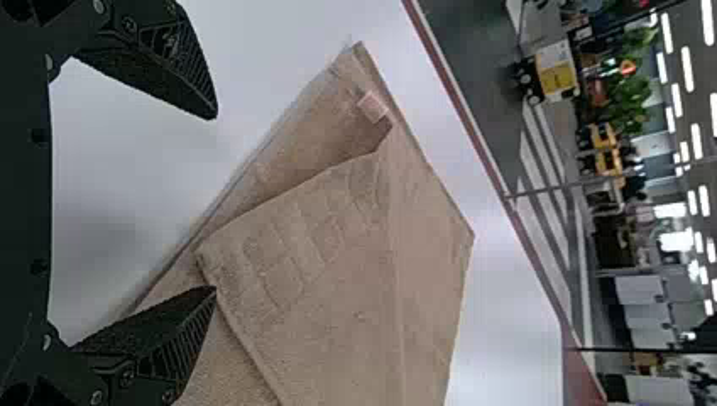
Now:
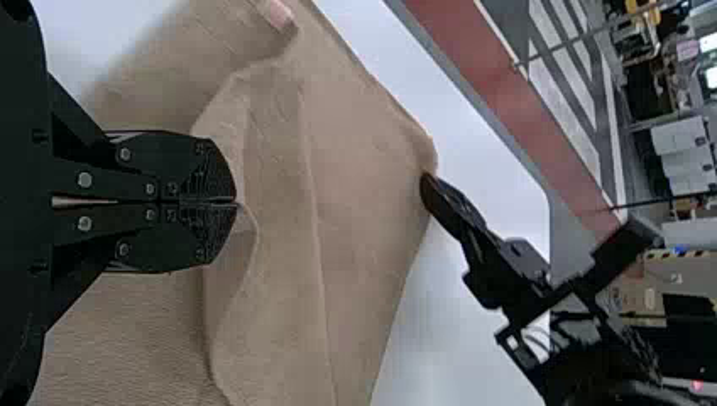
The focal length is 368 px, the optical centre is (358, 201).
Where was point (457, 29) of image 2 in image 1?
hidden
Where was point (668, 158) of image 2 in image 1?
[630, 309]
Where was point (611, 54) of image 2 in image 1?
[583, 205]
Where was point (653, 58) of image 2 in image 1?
[618, 214]
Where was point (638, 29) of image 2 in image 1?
[605, 188]
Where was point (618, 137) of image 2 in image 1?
[586, 280]
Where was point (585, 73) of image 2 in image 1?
[562, 217]
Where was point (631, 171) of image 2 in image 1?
[597, 315]
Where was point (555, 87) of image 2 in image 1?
[537, 223]
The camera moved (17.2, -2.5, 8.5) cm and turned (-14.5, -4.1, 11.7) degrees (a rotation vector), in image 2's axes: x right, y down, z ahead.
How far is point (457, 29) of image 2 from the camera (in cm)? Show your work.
Same point in image 1: hidden, so can't triangulate
Estimated depth ~ 258.8 cm
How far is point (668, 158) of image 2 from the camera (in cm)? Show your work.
Same point in image 1: (630, 309)
Lens distortion: small
Corrected for the turn = (630, 309) rotated by (14.5, 4.1, -11.7) degrees = (674, 156)
Shift in x = 674 - 668 = 6 px, too small to triangulate
Estimated depth ~ 669.7 cm
